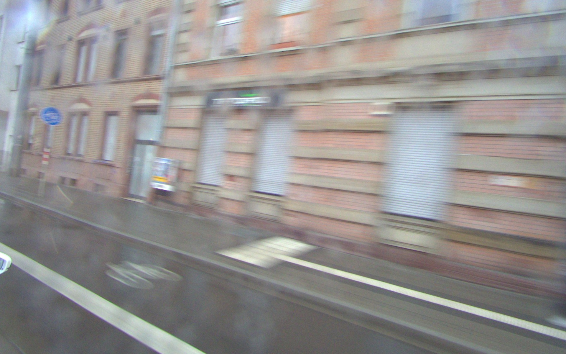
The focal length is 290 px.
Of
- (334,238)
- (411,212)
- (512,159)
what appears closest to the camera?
(512,159)

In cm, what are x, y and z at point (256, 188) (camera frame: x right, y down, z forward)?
(-83, 11, 859)

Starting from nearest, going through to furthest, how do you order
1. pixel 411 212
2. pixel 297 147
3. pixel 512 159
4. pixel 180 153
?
pixel 512 159, pixel 411 212, pixel 297 147, pixel 180 153

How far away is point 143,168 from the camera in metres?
11.3

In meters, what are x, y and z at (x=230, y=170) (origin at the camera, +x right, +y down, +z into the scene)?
(-1.59, -0.42, 8.66)

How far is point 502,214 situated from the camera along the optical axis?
212 inches

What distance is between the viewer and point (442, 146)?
6.15 metres

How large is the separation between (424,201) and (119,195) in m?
10.6

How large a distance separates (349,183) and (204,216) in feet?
15.9

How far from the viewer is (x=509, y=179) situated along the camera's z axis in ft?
17.6

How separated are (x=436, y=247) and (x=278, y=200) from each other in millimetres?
3938

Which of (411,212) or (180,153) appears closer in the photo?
(411,212)

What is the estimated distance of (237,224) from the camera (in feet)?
27.2

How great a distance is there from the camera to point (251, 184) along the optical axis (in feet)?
27.9

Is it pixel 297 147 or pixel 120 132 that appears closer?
pixel 297 147

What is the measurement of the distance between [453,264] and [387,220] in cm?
147

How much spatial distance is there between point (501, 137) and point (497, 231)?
5.53ft

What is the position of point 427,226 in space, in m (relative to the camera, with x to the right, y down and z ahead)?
(2.99, 0.84, 6.06)

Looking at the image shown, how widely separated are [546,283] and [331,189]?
13.8 feet

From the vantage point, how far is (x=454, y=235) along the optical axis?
5.64 metres

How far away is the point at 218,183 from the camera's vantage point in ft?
30.6

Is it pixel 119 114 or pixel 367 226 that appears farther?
pixel 119 114

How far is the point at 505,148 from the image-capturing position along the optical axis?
5.42m
